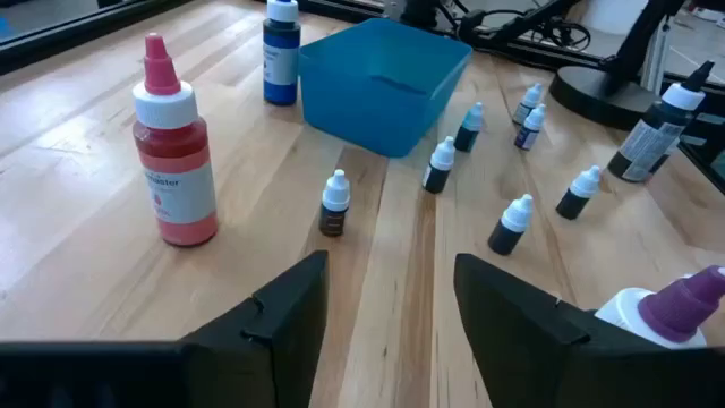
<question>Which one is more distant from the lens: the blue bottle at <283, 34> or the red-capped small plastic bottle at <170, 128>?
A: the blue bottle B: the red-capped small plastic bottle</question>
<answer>A</answer>
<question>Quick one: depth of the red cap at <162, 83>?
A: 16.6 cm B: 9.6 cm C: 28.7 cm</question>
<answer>A</answer>
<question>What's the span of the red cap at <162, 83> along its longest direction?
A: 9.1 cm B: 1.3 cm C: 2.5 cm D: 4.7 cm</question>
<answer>C</answer>
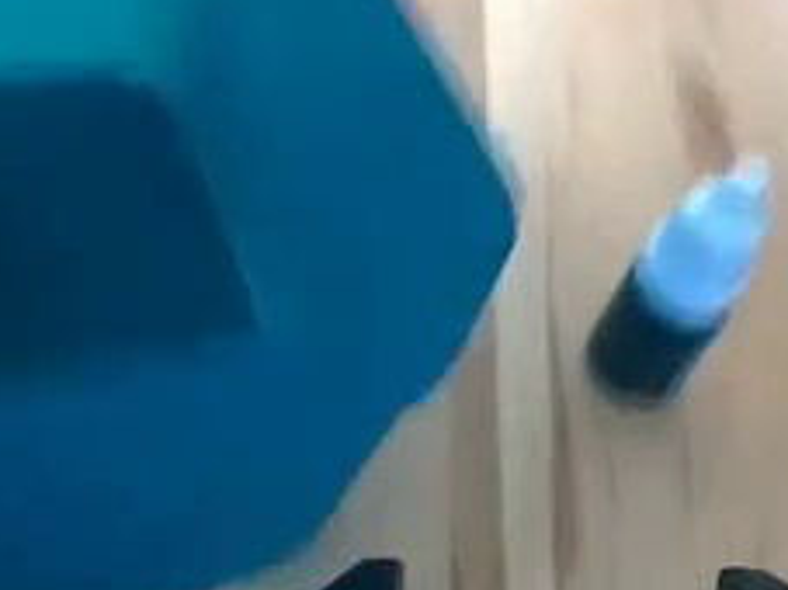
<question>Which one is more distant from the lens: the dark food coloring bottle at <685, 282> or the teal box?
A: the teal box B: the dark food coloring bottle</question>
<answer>B</answer>
